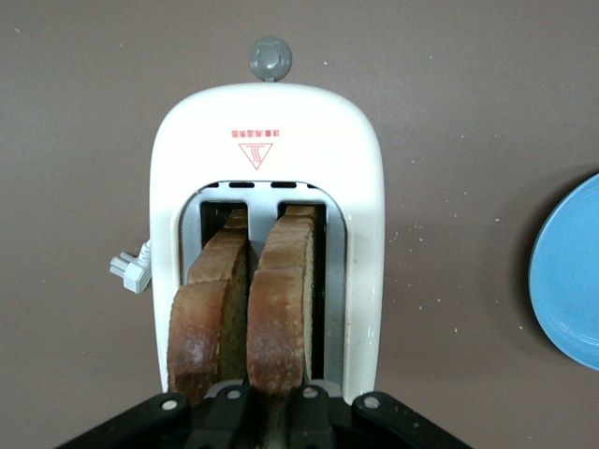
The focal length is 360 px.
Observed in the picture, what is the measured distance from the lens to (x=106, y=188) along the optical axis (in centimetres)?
35.8

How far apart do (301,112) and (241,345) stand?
0.376 feet

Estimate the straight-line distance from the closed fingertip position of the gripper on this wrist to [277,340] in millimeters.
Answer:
41

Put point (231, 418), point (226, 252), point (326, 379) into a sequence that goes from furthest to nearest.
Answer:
point (326, 379), point (226, 252), point (231, 418)

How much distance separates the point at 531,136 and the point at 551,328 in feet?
0.59

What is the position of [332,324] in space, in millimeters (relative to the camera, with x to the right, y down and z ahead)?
(16, 52, 198)

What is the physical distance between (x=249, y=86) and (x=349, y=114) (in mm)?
53

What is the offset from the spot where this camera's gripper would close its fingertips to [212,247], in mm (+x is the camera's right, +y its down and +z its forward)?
(-35, -53, 19)

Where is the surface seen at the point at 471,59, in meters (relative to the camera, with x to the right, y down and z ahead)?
(0.149, -0.150, 0.319)

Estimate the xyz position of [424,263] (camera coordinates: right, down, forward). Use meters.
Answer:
(0.118, 0.034, 0.351)

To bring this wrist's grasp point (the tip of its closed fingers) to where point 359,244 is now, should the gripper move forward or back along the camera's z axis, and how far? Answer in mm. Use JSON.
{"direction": "forward", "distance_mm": 25}

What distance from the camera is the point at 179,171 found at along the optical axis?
18.6 cm

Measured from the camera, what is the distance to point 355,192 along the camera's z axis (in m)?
0.19

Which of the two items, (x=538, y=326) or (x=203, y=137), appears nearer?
(x=203, y=137)

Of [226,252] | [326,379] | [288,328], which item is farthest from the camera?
[326,379]

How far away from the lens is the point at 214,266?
0.16 m

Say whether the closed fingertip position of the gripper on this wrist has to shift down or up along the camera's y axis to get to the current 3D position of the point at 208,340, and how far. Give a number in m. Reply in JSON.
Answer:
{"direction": "up", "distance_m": 0.021}

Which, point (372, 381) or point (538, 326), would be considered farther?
point (538, 326)

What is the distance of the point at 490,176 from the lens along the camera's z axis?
0.33 metres

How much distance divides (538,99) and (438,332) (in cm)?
23.5

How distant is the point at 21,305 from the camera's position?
38.5 cm

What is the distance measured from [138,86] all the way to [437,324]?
36.9 centimetres

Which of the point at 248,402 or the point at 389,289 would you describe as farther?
the point at 389,289

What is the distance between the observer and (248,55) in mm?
330

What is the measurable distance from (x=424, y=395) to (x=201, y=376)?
12.40 inches

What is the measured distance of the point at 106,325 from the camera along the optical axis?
1.255 ft

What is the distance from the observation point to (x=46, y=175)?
359 millimetres
